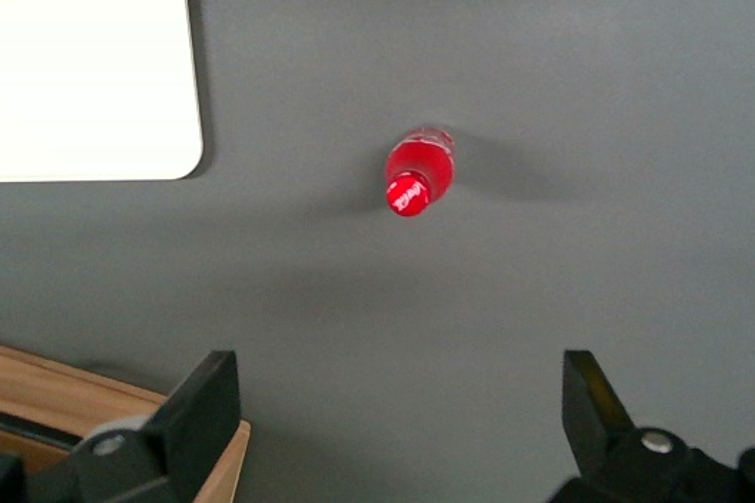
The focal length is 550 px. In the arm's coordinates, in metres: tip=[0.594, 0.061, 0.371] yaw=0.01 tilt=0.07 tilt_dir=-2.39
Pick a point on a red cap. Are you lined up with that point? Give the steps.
Red cap: at (409, 191)
Spot straight below the gripper: (434, 192)
Error right in the image ≈ -0.015 m
Error up in the image ≈ 0.005 m
Image right, in the arm's axes = (cos(yaw), sin(yaw)) = (cos(0.01), sin(0.01)) = (1.000, 0.010)
Image up, in the arm's axes = (-sin(yaw), cos(yaw)) = (-0.010, 1.000)
Move = error right × image right + error up × image up = -0.015 × (1.000, 0.010) + 0.005 × (-0.010, 1.000) = (-0.015, 0.005) m
New position = tip + move = (0.594, 0.061) + (-0.015, 0.005) = (0.579, 0.066) m
Length of the move = √((-0.015)² + 0.005²) = 0.016 m
Lined up (within 0.02 m)? 0.016 < 0.02, so yes
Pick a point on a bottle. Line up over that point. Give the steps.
Bottle: at (420, 162)
Spot straight below the gripper: (434, 192)
Error right in the image ≈ -0.010 m
Error up in the image ≈ 0.018 m
Image right, in the arm's axes = (cos(yaw), sin(yaw)) = (cos(0.01), sin(0.01)) = (1.000, 0.010)
Image up, in the arm's axes = (-sin(yaw), cos(yaw)) = (-0.010, 1.000)
Move = error right × image right + error up × image up = -0.010 × (1.000, 0.010) + 0.018 × (-0.010, 1.000) = (-0.010, 0.018) m
New position = tip + move = (0.594, 0.061) + (-0.010, 0.018) = (0.584, 0.079) m
Length of the move = √((-0.010)² + 0.018²) = 0.021 m
Lined up before the move (within 0.02 m)? 0.021 ≥ 0.02, so no
